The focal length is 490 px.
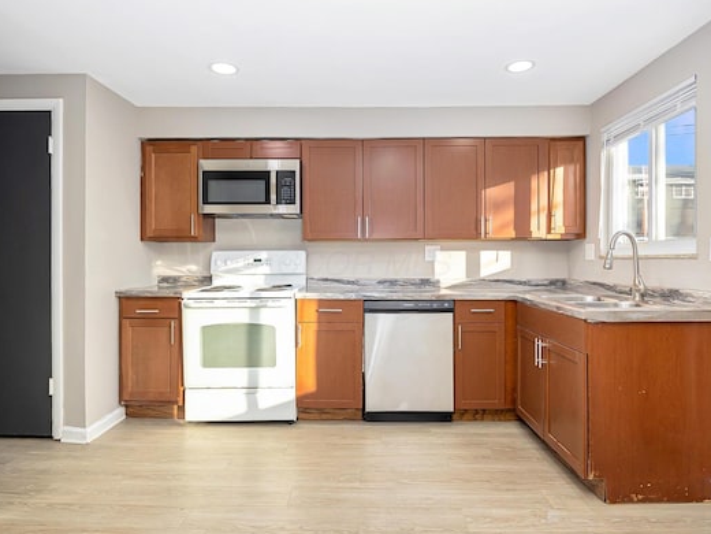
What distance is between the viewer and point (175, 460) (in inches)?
110

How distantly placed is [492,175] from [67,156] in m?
2.82

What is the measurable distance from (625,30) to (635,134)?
2.66ft

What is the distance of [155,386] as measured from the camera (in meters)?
3.44

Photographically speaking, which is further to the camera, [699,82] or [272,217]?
[272,217]

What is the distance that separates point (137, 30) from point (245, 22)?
56cm

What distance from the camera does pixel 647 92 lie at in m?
2.80

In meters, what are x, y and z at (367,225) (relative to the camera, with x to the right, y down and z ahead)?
(0.09, -0.31, 3.67)

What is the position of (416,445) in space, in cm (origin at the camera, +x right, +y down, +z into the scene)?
(37, 107, 297)

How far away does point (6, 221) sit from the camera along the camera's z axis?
9.90 ft

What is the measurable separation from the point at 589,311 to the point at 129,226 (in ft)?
9.98

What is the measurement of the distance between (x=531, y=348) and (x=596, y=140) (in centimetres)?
158

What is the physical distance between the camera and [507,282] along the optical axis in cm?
392

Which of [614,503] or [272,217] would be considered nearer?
[614,503]

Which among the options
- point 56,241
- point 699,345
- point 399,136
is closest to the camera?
point 699,345

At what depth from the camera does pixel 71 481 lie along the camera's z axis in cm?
254

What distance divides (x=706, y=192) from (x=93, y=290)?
3.42 meters

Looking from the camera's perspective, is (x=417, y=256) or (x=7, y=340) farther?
(x=417, y=256)

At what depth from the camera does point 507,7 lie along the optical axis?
218 cm

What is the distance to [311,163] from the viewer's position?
367 centimetres

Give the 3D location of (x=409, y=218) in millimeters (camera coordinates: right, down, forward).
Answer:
(403, -361, 3662)

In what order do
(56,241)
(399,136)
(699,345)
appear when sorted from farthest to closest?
1. (399,136)
2. (56,241)
3. (699,345)

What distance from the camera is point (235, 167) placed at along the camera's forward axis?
3.65 metres
